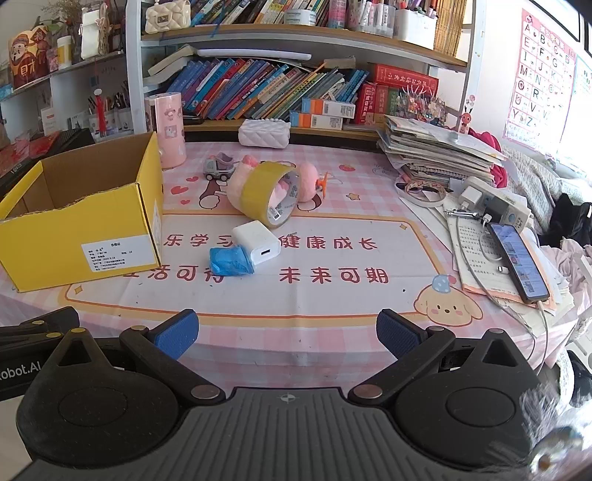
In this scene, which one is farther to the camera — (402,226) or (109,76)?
(109,76)

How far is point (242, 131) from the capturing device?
62.5cm

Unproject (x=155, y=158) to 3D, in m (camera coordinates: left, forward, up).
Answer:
(0.199, 0.371, 0.132)

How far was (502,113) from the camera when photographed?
84.2cm

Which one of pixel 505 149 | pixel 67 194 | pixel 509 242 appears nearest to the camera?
pixel 509 242

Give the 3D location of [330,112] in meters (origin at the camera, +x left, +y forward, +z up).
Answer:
(-0.119, 0.681, 0.362)

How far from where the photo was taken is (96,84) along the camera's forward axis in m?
0.793

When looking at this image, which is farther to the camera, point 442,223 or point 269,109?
point 269,109

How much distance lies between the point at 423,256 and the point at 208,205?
1.133 ft

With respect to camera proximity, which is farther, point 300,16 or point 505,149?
point 505,149

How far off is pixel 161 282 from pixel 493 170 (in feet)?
2.648

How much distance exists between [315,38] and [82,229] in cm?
74.8

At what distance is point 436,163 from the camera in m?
0.530

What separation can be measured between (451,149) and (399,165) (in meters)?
0.135

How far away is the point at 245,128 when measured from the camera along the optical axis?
624mm

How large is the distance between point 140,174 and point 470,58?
83.4cm

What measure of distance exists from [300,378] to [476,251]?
0.337 metres

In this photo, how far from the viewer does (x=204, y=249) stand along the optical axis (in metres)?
0.351

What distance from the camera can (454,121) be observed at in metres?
0.717

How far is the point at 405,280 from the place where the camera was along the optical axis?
328 mm

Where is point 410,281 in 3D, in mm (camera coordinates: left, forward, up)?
(-158, 327, -46)

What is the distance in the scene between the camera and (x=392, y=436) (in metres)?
0.041

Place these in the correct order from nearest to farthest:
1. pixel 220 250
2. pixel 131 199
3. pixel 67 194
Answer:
1. pixel 131 199
2. pixel 220 250
3. pixel 67 194
